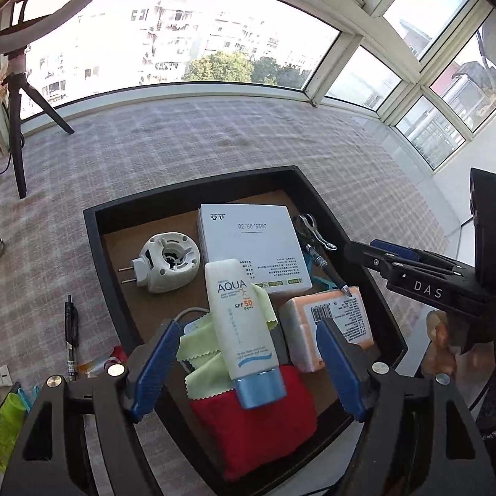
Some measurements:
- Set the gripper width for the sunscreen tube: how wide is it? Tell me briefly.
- Around 0.046 metres across.
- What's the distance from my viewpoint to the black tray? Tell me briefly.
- 0.200 metres or so.
